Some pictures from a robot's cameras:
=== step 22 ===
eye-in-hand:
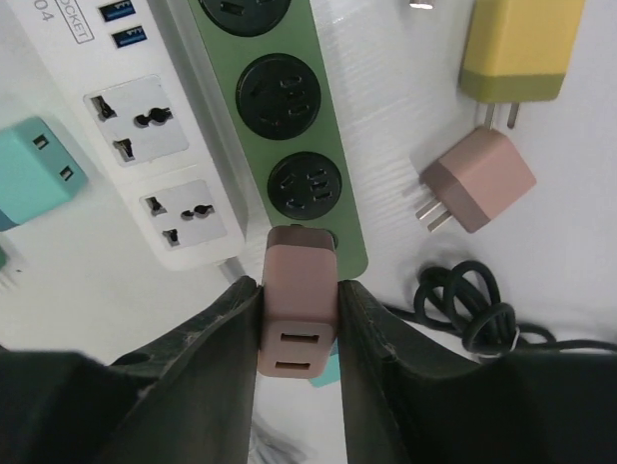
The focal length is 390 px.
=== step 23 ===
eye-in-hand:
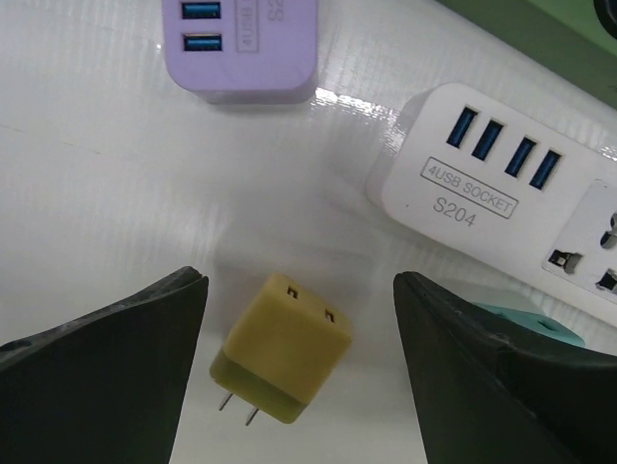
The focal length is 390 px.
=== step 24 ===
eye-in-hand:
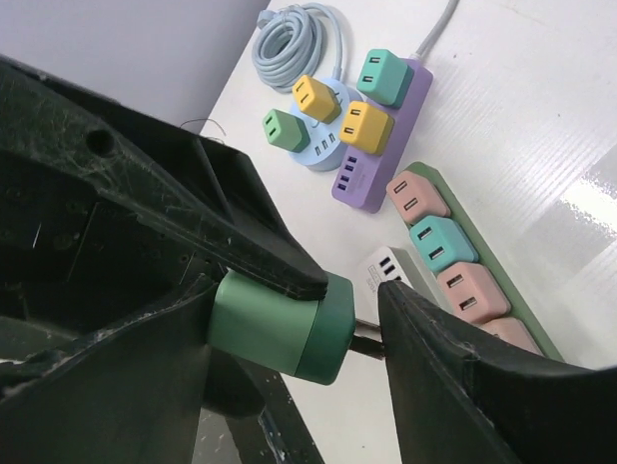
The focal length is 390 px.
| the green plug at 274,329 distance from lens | 11.7 centimetres |
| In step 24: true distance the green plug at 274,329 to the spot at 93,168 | 7.1 centimetres |
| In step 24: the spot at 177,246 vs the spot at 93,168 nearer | the spot at 93,168 |
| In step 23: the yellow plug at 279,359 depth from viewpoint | 14.7 centimetres |
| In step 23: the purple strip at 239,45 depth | 12.2 centimetres |
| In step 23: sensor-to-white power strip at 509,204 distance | 13.0 centimetres |
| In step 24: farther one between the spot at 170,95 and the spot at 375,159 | the spot at 170,95 |
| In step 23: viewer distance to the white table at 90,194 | 16.3 centimetres |
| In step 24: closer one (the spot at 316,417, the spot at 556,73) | the spot at 556,73 |
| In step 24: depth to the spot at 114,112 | 13.1 centimetres |
